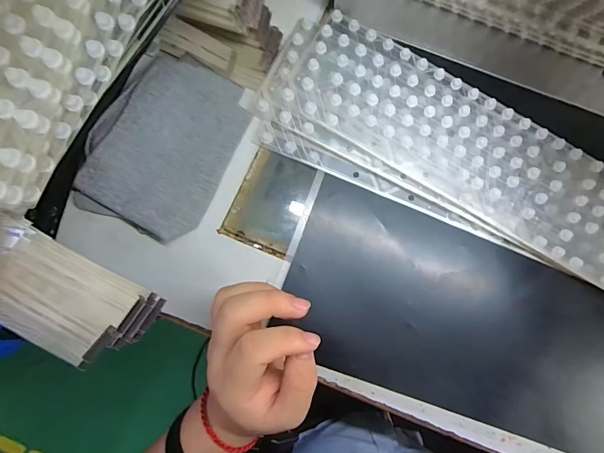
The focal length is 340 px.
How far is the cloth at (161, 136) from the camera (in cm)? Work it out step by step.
Edges: (201, 65), (124, 222)
Real size ≈ 15.4 cm
Apparent size = sqrt((201 - 124)^2 + (222 - 65)^2) = 175 px
Depth = focal length * real size / apparent size = 340 * 15.4 / 175 = 29.9 cm
